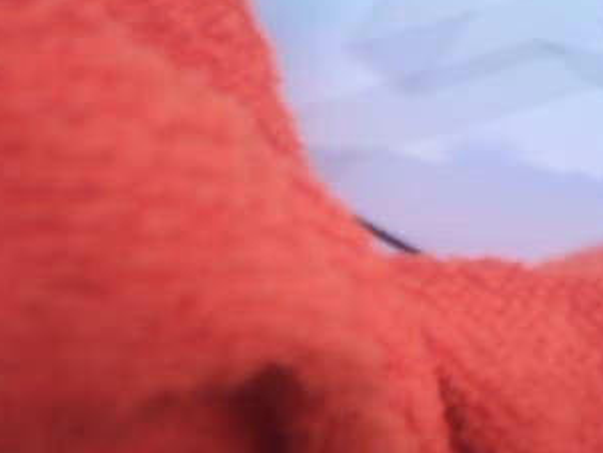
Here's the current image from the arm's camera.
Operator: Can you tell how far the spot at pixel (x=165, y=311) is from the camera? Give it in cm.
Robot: 9.4 cm
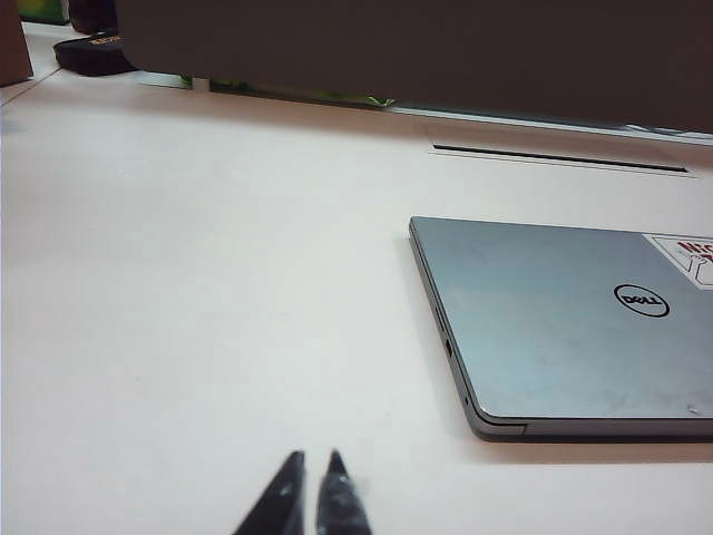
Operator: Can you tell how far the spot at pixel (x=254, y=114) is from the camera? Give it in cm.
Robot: 68.9 cm
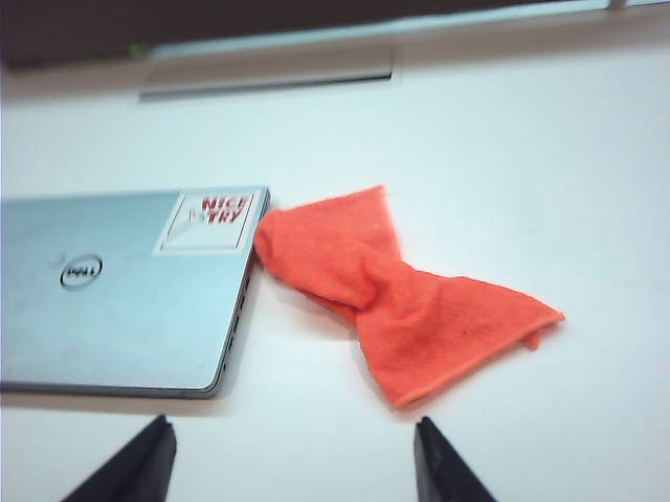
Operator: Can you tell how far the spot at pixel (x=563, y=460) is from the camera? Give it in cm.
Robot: 31.3 cm
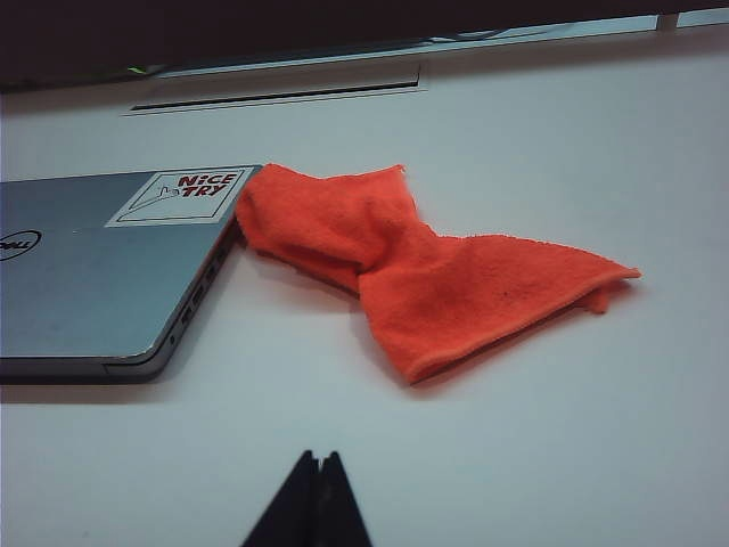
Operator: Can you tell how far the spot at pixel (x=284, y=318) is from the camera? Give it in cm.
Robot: 31.4 cm
